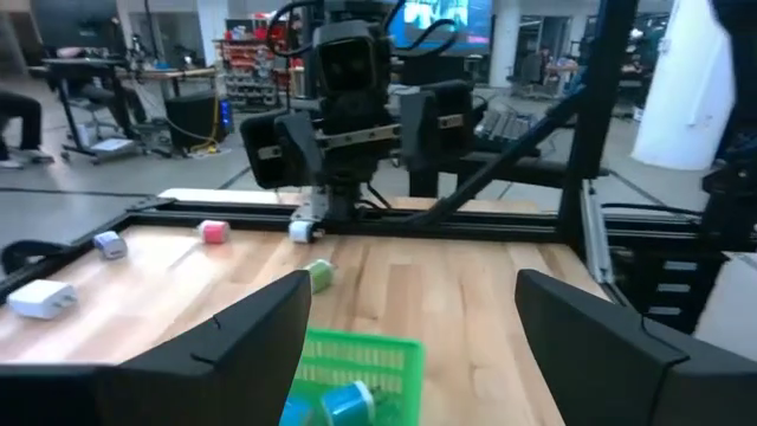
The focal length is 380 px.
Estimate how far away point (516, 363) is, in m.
0.372
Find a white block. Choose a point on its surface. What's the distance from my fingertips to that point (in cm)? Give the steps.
Where the fingertips would meet: at (417, 283), depth ≈ 11.0 cm
White block: at (43, 297), depth ≈ 41.9 cm
Forward = object depth - fingertip depth = 41.9 - 11.0 = 30.9 cm
Right of the fingertips ≈ -38.5 cm
Down from the fingertips ≈ 7.1 cm
Straight-line distance = √(forward² + right² + down²) = √(30.9² + (-38.5)² + 7.1²) = 49.9 cm
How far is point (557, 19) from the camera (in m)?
4.565
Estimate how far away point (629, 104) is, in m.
5.119
